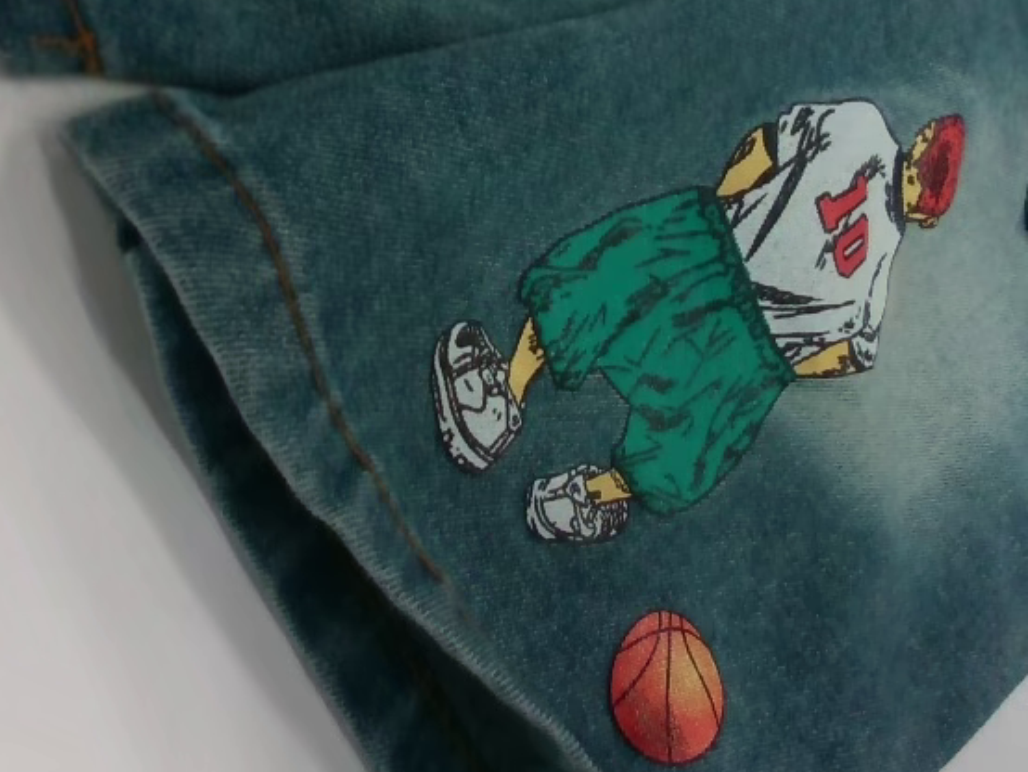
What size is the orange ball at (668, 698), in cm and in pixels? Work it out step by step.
Real span ≈ 2.7 cm
Edges: (668, 611), (668, 765)
Span in the image = 765 − 611 = 154 px
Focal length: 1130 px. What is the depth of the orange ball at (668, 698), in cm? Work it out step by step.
Depth = focal length × real span ÷ span in the image = 1130 × 2.7 ÷ 154 = 19.8 cm
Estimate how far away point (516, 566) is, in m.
0.196
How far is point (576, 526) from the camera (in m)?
0.204
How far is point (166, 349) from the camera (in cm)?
16.5
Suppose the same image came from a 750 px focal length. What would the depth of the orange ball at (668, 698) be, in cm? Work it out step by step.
Depth = focal length × real span ÷ span in the image = 750 × 2.7 ÷ 154 = 13.1 cm
